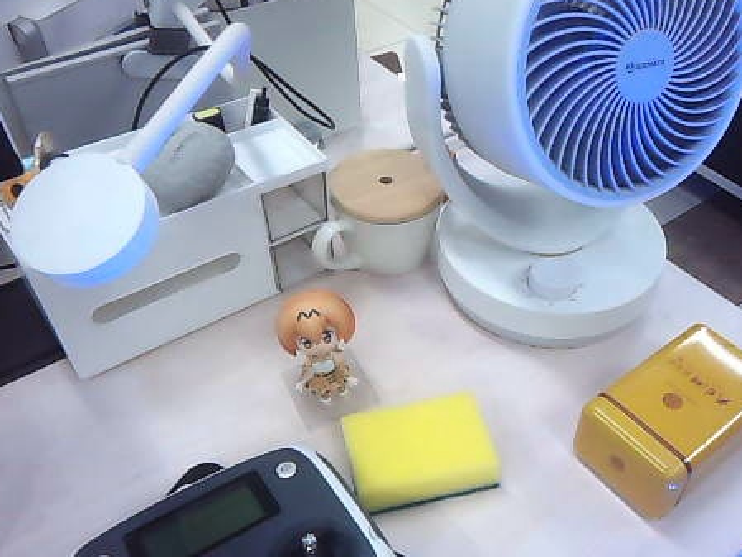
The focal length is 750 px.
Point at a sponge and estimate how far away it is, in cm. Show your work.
Pixel: (418, 452)
Opposite edges: (352, 465), (488, 437)
Size in pixels = √((488 − 352)² + (465 − 437)²) = 139 px
Physical size ≈ 9.8 cm
Depth = focal length × physical size / size in pixels = 750 × 9.8 / 139 = 52.9 cm
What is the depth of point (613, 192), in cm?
53.0
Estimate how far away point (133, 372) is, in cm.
60.5
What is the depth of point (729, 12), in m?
0.50
